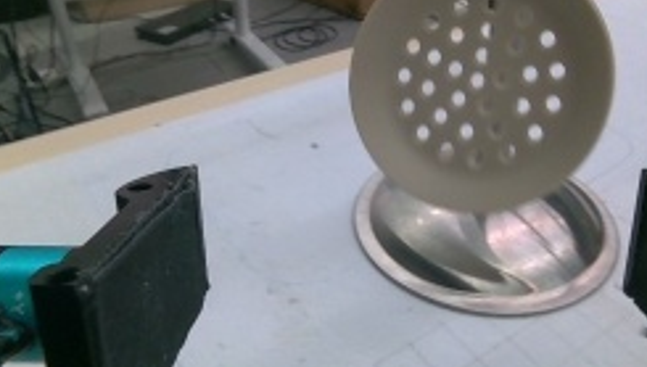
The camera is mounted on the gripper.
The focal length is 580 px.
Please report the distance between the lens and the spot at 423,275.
about 291 mm
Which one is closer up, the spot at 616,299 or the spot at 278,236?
the spot at 616,299
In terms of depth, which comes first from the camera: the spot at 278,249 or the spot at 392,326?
the spot at 392,326
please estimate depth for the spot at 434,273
about 292 mm
